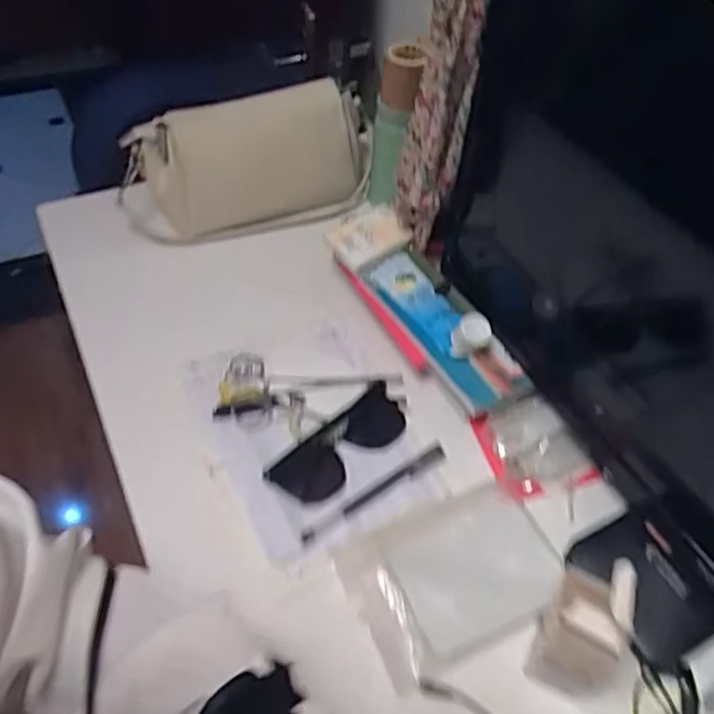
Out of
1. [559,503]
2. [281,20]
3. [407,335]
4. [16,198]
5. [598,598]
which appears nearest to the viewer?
[598,598]

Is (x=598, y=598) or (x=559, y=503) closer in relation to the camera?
(x=598, y=598)

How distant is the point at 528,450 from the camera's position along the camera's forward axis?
59.3 cm

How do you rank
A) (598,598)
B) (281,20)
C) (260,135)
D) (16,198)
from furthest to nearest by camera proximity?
(16,198), (281,20), (260,135), (598,598)

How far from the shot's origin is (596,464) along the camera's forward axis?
0.586 m

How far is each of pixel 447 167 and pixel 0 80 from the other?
1.629 m

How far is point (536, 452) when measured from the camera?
1.942 ft

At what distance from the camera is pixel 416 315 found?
0.628 m

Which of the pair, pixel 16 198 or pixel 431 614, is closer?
pixel 431 614

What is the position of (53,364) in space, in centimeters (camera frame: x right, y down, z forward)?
(-75.2, 2.0, 173.5)

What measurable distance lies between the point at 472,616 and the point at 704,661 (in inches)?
6.34

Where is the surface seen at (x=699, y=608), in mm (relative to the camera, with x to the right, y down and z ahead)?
(244, 179, 499)

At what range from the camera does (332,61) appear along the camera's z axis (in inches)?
32.63

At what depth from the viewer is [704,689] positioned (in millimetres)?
477

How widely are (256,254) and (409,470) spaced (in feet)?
0.957

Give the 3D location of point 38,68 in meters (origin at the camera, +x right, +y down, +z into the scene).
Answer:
(-0.771, -0.699, 1.695)

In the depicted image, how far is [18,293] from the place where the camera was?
68.32 inches

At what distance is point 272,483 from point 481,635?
19.3 centimetres

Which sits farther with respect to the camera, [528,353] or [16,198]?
[16,198]

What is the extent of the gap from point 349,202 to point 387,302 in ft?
0.610

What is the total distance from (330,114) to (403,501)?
0.407 m

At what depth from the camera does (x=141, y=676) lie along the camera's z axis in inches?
13.33

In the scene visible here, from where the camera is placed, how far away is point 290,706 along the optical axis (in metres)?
0.326
